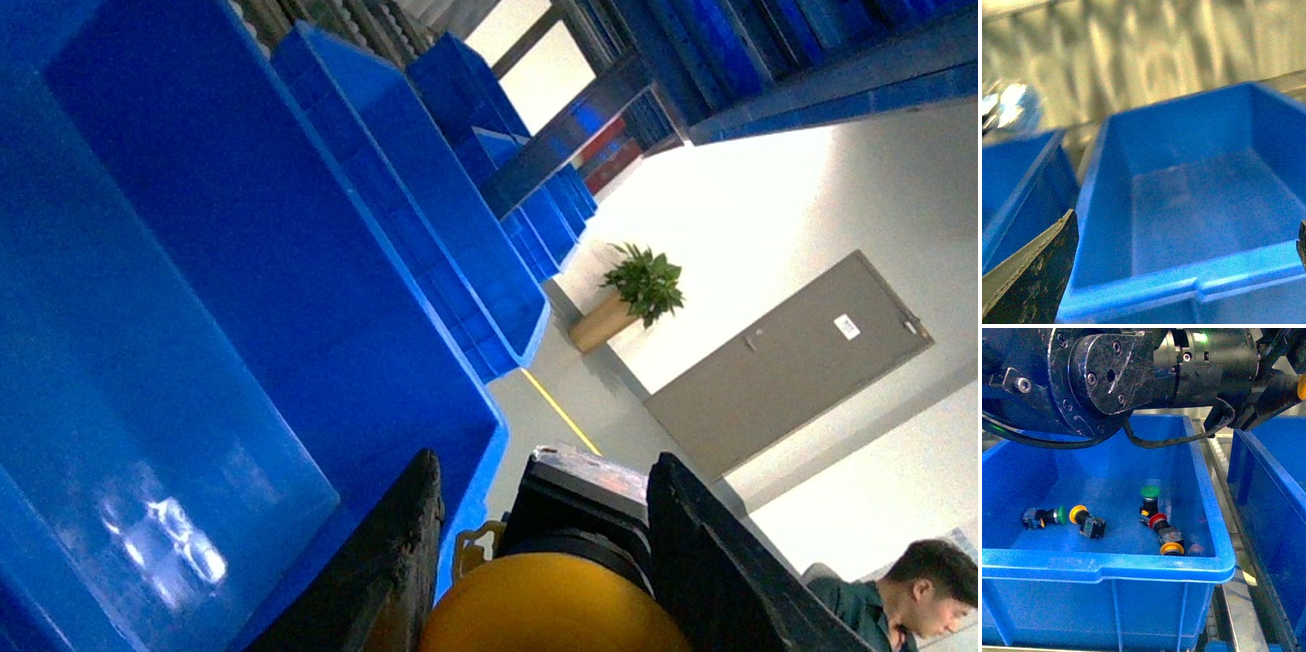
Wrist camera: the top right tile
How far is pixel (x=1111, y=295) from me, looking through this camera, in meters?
It's roughly 0.193 m from the lens.
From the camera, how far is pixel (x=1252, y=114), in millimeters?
624 mm, roughly.
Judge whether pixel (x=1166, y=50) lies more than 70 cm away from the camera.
Yep.
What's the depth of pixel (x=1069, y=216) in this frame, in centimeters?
Around 9.6 cm.
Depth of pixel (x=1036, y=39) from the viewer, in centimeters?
It's 100.7 cm away.
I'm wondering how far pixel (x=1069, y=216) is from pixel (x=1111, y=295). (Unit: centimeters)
roughly 12.3 cm
